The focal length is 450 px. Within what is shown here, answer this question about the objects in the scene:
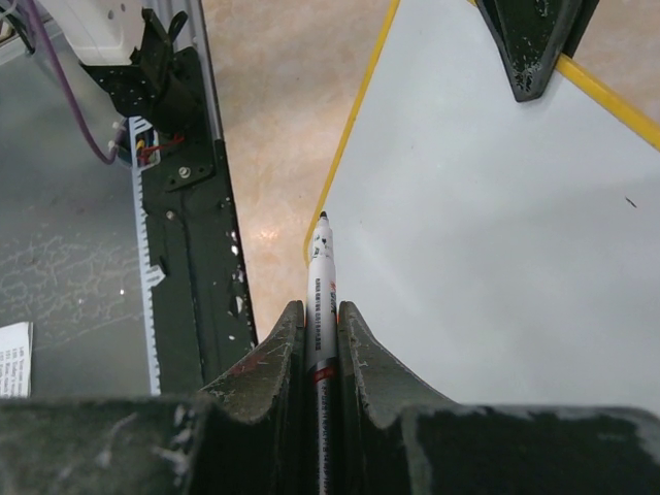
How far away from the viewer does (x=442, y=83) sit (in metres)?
0.248

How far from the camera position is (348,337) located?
104 millimetres

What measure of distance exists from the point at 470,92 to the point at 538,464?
0.768 feet

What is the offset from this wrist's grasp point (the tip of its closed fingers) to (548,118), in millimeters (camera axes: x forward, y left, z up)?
(55, -102, 81)

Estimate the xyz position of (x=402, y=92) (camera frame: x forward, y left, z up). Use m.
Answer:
(0.273, -0.045, 0.095)

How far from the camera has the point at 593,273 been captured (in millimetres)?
208

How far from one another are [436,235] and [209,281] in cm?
29.4

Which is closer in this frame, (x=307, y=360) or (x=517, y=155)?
(x=307, y=360)

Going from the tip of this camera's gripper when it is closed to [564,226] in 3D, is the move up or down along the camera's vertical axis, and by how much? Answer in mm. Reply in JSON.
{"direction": "up", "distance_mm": 32}

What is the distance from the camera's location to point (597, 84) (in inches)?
7.25

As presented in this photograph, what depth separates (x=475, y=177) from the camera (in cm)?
24.6

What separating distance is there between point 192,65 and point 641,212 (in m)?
0.551

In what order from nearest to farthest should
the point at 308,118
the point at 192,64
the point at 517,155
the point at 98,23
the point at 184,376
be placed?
the point at 517,155, the point at 98,23, the point at 184,376, the point at 308,118, the point at 192,64

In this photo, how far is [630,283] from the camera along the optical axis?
0.643 ft

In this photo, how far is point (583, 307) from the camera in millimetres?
218

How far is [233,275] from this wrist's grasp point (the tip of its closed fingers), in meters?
0.354

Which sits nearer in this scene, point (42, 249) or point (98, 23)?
point (98, 23)

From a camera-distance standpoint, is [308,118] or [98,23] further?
[308,118]

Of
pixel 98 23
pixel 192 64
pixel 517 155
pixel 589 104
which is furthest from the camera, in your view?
pixel 192 64

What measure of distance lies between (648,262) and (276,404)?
190mm

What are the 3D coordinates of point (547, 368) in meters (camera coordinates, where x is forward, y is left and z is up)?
(0.247, -0.122, -0.068)

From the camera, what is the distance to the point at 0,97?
0.714 metres

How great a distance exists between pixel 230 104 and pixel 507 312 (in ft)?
1.416

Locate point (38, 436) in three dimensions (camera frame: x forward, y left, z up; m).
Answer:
(0.032, 0.021, -0.013)

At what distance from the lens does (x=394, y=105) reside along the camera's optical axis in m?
0.283

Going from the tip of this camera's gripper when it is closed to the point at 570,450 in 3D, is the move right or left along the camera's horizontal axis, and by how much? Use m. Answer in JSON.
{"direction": "right", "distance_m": 0.018}

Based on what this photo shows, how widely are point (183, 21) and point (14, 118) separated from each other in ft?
1.100
